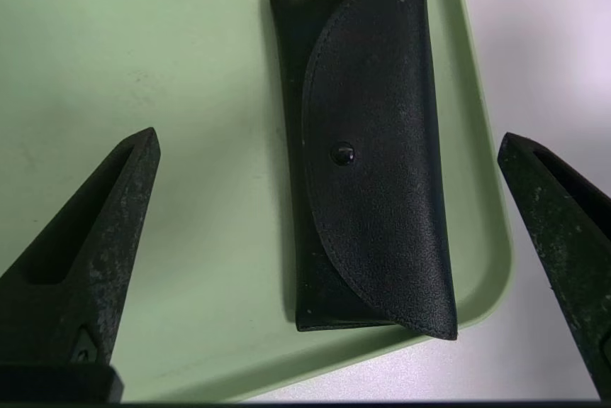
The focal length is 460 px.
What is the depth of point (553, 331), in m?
0.26
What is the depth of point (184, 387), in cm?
20.9
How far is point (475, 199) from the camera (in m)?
0.25
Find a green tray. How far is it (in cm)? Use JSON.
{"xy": [17, 42], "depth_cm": 20.1}
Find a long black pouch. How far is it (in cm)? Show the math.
Location: (368, 147)
Opposite edges: (289, 159), (438, 147)
Size in pixels = sqrt((438 - 289)**2 + (159 - 147)**2) = 149 px
Physical size ~ 6.7 cm
Depth = focal length * physical size / size in pixels = 460 * 6.7 / 149 = 20.7 cm
